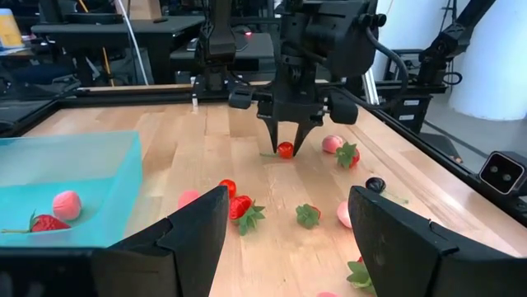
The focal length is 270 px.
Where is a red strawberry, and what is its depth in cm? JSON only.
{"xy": [44, 222], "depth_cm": 26.1}
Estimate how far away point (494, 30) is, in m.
2.586
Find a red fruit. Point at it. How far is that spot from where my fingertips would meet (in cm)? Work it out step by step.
Where the fingertips would meet: at (290, 197), depth ≈ 11.0 cm
Red fruit: at (240, 202), depth ≈ 29.4 cm
Forward = object depth - fingertip depth = 29.4 - 11.0 = 18.4 cm
Right of the fingertips ≈ -3.8 cm
Down from the fingertips ≈ 3.7 cm
Total distance = sqrt(forward^2 + right^2 + down^2) = sqrt(18.4^2 + (-3.8)^2 + 3.7^2) = 19.1 cm
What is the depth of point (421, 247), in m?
0.063
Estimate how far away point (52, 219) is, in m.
0.269
